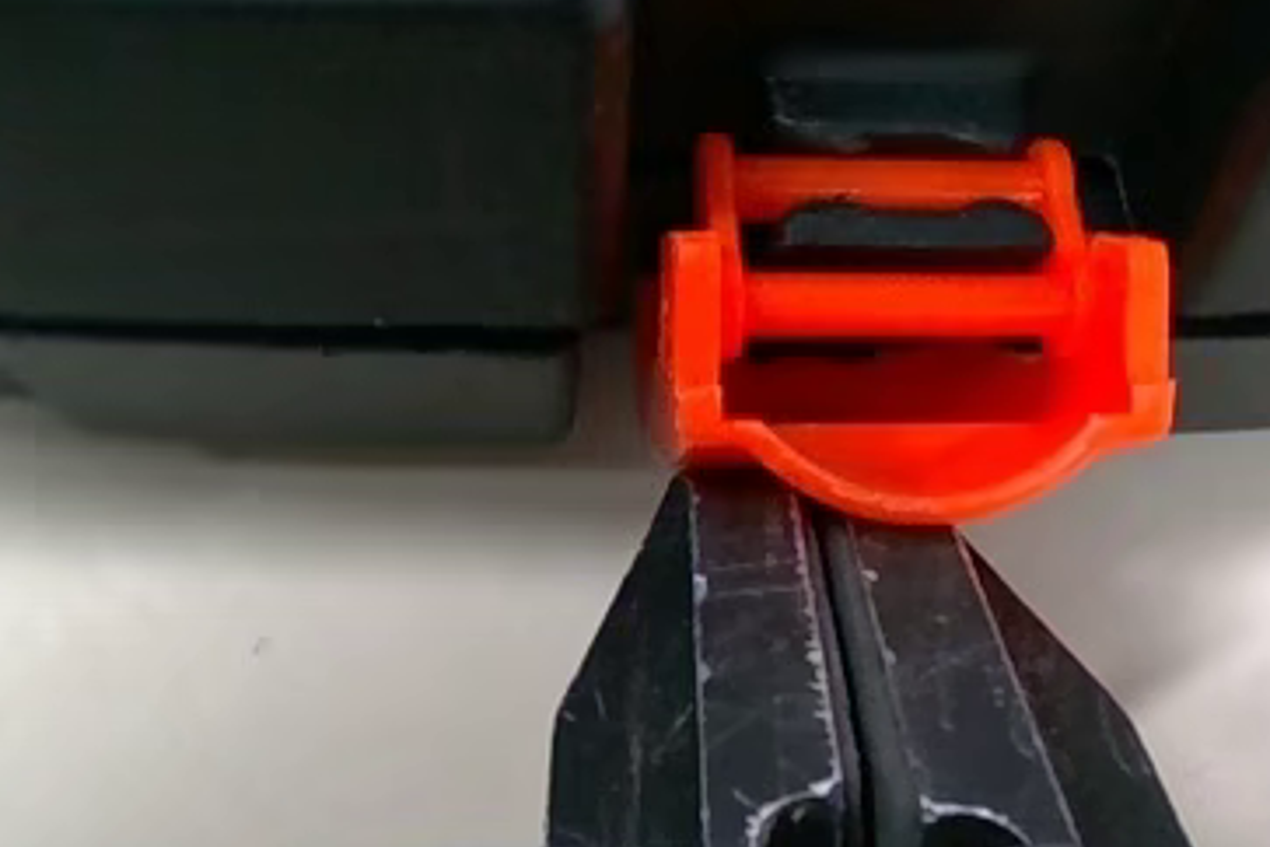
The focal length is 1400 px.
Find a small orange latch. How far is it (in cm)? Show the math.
Position in the image: (904, 330)
Edge pixels: (659, 330), (1170, 336)
Apparent size = √((1170 − 659)² + (336 − 330)²) = 511 px
Actual size ≈ 2.8 cm
Distance from the camera = focal length × actual size / apparent size = 1400 × 2.8 / 511 = 7.7 cm
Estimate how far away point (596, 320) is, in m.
0.085
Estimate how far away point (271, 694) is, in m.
0.103
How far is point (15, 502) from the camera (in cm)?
10.8
